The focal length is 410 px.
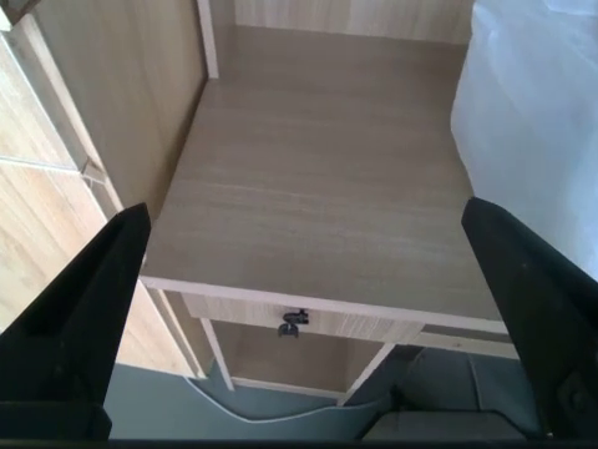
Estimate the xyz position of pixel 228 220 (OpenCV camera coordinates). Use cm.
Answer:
(-7.9, -0.4, 44.9)

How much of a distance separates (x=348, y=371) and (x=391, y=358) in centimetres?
22.8

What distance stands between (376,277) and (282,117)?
0.252m

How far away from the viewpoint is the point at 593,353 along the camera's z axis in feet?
0.279

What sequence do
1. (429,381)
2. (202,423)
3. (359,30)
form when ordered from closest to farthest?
(359,30) < (202,423) < (429,381)

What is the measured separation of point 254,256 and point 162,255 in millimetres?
96

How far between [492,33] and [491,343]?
34.4cm

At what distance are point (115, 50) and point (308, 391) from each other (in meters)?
0.817

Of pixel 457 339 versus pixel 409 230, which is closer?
pixel 409 230

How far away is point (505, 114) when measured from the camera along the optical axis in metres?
0.396

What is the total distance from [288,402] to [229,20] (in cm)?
83.1

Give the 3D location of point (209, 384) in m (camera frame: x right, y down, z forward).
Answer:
(-0.223, 0.397, 0.999)

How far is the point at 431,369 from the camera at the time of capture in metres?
1.071

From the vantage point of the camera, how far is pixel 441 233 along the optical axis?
1.522 ft

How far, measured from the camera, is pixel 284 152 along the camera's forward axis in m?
0.514

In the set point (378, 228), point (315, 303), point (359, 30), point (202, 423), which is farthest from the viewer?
point (202, 423)

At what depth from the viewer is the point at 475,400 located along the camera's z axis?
1041 millimetres

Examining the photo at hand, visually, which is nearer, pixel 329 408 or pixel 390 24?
pixel 390 24

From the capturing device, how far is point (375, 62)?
0.631m

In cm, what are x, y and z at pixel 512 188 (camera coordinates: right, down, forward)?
(19.8, -3.3, 40.5)

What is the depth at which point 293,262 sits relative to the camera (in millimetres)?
427

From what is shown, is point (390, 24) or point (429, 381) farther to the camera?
point (429, 381)

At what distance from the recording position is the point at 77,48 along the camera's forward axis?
11.59 inches
